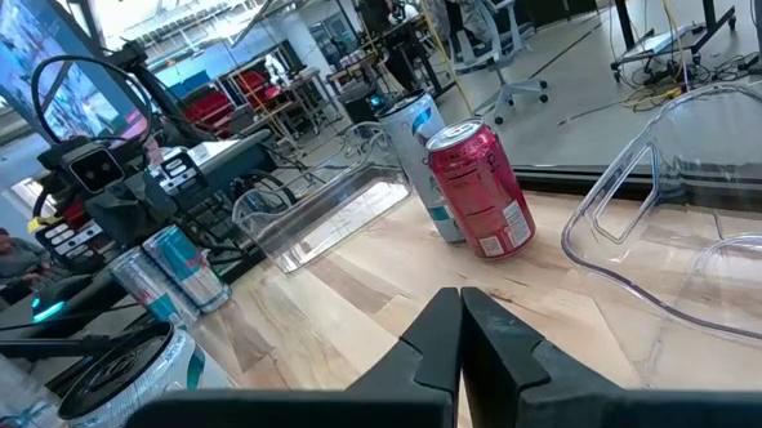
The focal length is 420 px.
[request] If this photo is mirrored horizontally, which side of the grey-white can at pixel <159, 362> will the red can at pixel <471, 168> be on, left or right?
[reply] left
[request] Viewed upside down, would the red can at pixel <471, 168> look lower in the photo than the grey-white can at pixel <159, 362>?
[reply] yes
[request] If the arm picks up the grey-white can at pixel <159, 362> and sets it down on the red can at pixel <471, 168>, is its sideways motion in the image rightward?
[reply] yes
[request] If I tell someone to run a cable straight from the camera to one object, which needs more cable, the grey-white can at pixel <159, 362> or the red can at pixel <471, 168>?
[reply] the red can
[request] If an editor dragged the two together until they overlapped, respecting occlusion by depth, which of the grey-white can at pixel <159, 362> or the red can at pixel <471, 168> would stay fully visible?
[reply] the grey-white can
